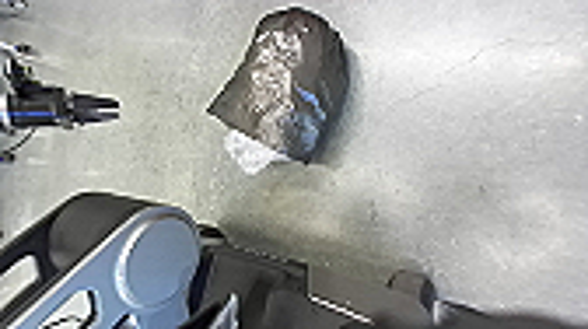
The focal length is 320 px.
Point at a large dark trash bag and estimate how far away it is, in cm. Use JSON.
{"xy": [278, 103], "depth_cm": 66.5}
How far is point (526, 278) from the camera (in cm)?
56.6
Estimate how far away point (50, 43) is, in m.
1.762
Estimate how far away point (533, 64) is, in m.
0.584
